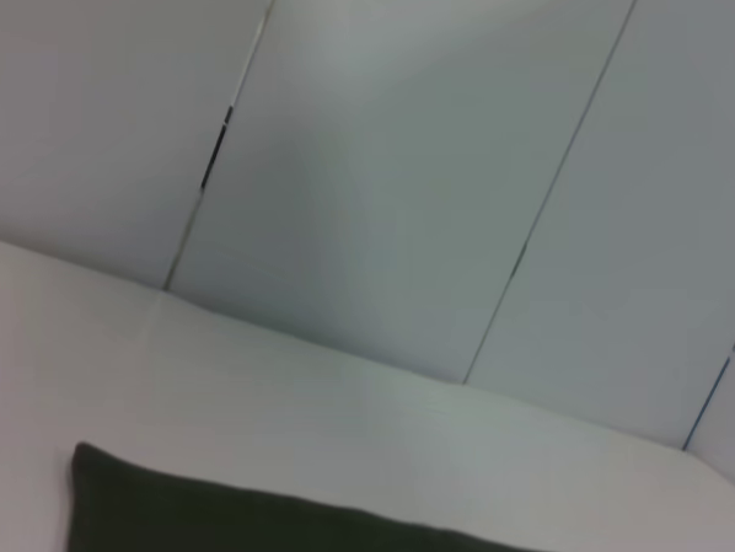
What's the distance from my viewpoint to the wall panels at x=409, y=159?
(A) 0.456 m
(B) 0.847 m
B

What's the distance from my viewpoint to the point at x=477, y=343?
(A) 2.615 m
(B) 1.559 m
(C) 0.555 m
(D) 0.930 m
D

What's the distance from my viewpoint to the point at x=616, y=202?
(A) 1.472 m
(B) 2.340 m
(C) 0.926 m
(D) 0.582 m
C

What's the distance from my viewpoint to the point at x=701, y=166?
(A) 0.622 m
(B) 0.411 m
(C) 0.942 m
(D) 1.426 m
C

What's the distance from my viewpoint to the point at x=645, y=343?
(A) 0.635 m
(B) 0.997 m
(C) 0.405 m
B

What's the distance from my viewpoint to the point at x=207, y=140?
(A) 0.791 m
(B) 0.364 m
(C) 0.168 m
A

